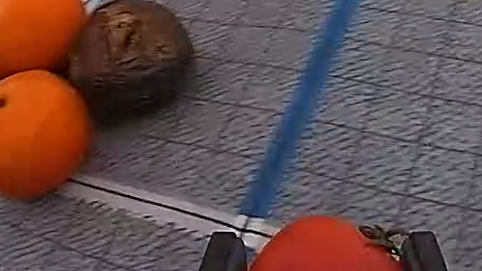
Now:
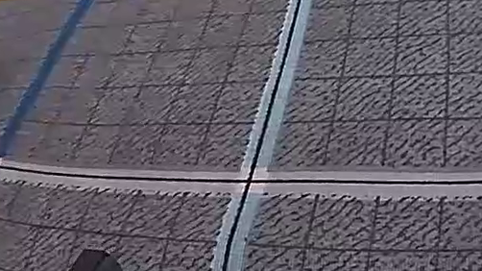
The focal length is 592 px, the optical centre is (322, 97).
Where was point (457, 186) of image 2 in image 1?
out of view
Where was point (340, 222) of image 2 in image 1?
out of view
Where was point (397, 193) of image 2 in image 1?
out of view
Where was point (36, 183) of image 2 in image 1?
out of view
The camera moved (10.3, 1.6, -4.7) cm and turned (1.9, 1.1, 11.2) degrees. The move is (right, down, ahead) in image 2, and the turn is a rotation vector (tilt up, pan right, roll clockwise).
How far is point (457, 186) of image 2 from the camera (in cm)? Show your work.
Same point in image 1: out of view, so can't triangulate
Depth by eye ≈ 14.4 cm
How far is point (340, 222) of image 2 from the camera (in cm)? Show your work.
Same point in image 1: out of view, so can't triangulate
Depth by eye ≈ 14.5 cm
